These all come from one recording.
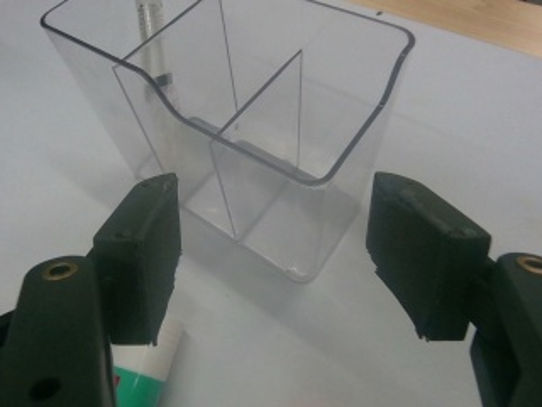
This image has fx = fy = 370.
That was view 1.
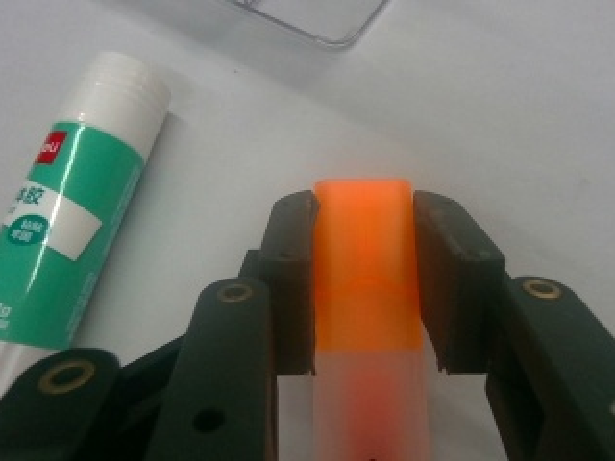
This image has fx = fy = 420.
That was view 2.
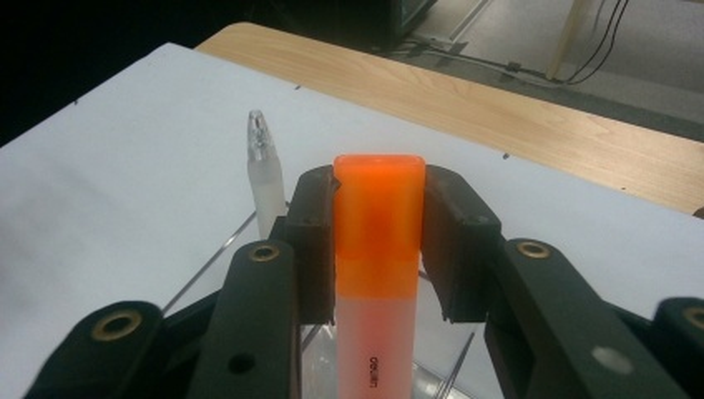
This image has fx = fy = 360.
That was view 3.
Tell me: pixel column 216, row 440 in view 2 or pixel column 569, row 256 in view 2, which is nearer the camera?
pixel column 216, row 440 in view 2
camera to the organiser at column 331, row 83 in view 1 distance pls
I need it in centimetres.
approximately 15.8 cm
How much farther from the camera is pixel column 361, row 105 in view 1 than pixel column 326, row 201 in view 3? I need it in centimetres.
7.5 cm
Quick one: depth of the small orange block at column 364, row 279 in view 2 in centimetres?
approximately 8.4 cm
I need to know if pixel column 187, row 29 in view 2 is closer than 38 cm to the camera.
yes
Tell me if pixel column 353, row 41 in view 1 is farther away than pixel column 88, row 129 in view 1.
no
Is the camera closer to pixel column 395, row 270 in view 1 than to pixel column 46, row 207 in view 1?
yes
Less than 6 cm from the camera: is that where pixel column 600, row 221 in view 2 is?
no
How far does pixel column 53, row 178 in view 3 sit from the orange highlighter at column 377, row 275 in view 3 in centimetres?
approximately 33.6 cm
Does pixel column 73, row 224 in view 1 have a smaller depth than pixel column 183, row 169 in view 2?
no
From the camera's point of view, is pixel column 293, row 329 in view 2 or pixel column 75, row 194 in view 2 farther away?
pixel column 75, row 194 in view 2
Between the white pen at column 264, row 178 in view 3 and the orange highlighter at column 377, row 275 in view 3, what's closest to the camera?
the orange highlighter
